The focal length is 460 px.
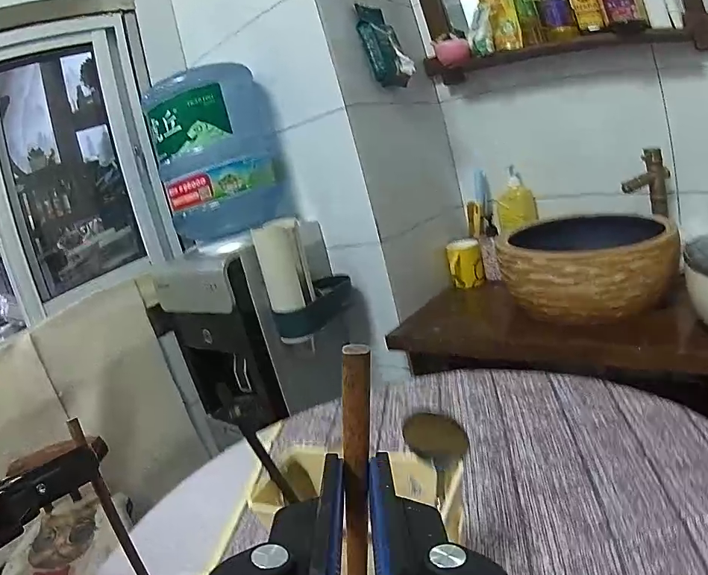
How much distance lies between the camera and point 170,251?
3.796 feet

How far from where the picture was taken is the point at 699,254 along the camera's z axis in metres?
0.605

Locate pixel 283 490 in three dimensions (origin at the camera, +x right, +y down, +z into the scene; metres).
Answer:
(-0.053, 0.150, 0.317)

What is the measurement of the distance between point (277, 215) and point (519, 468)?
2.548ft

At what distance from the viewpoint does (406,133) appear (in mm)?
1056

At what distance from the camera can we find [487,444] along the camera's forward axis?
1.712ft

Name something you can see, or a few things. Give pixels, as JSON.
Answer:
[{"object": "basket", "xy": [272, 499]}]

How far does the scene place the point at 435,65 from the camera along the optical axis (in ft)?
3.527

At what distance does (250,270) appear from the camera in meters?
0.894

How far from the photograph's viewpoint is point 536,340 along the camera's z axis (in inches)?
29.73

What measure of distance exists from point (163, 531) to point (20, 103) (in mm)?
1044

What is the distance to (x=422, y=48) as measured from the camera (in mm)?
1131

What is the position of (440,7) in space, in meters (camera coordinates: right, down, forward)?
(0.224, -0.756, 1.048)

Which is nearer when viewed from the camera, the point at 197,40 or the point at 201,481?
the point at 201,481

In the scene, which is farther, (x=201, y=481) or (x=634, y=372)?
(x=634, y=372)

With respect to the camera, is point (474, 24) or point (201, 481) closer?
point (201, 481)

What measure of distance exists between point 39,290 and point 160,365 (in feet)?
1.200

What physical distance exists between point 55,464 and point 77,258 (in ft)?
3.294
